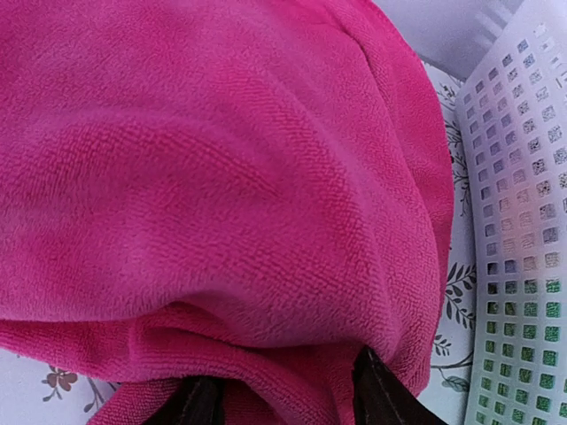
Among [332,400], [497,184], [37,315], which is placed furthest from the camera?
[497,184]

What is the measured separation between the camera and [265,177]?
0.078 metres

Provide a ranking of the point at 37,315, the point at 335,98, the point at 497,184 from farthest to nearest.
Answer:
1. the point at 497,184
2. the point at 335,98
3. the point at 37,315

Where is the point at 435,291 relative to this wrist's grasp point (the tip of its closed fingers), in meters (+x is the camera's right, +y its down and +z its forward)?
(0.052, -0.023, 0.002)

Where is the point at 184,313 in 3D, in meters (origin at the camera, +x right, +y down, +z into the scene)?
(-0.029, 0.030, 0.081)

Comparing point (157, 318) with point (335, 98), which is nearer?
point (157, 318)

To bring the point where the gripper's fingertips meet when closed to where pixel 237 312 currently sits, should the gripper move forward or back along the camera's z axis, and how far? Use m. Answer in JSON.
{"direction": "back", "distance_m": 0.017}

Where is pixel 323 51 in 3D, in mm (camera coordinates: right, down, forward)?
(17, -70, 120)

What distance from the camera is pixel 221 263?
2.80 inches

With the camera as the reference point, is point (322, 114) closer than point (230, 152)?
No

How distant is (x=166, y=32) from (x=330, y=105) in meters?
0.065

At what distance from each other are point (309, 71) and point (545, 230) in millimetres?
123

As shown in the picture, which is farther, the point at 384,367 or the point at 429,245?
the point at 429,245

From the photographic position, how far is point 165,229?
2.78 inches

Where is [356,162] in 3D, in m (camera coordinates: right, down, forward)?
(0.024, -0.016, 0.100)

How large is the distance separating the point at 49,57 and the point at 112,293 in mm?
74

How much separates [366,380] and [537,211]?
4.18 inches

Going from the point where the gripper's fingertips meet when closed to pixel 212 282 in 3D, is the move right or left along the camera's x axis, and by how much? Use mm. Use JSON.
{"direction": "left", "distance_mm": 19}

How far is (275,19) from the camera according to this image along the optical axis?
113mm

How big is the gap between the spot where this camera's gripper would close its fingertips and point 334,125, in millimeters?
85

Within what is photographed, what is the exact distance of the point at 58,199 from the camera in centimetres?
6.1

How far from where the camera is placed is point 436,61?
199 millimetres

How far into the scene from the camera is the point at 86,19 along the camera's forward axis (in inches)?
2.81

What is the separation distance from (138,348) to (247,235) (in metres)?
0.048

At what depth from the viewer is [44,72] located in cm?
6.3

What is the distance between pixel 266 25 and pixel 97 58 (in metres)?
0.067

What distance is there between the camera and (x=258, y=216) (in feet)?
0.252
